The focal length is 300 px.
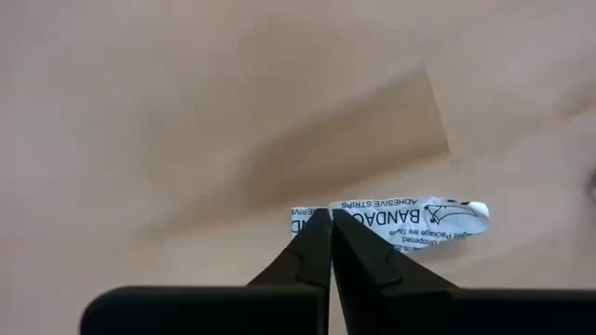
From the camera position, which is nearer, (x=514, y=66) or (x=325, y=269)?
(x=325, y=269)

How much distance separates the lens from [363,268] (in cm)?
6.5

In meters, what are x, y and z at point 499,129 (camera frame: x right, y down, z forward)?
(0.087, -0.018, 0.131)

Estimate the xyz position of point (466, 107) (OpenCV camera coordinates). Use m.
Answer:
(0.072, -0.027, 0.130)

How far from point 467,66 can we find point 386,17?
0.040 m

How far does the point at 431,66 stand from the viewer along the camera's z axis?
126mm

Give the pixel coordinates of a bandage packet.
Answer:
[410,220]

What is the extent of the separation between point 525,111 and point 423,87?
0.045 meters

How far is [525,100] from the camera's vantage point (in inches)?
5.01

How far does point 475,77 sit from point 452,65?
1.1 cm

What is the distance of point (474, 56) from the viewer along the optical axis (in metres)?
0.125

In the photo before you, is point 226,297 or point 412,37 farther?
point 412,37

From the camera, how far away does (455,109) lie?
131 mm

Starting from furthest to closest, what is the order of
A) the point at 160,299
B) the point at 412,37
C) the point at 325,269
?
the point at 412,37
the point at 325,269
the point at 160,299

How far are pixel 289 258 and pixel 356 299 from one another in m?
0.019

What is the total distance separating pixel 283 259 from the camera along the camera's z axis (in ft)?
0.221

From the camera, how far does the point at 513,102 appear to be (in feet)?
0.419

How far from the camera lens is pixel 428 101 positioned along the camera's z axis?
0.130 m
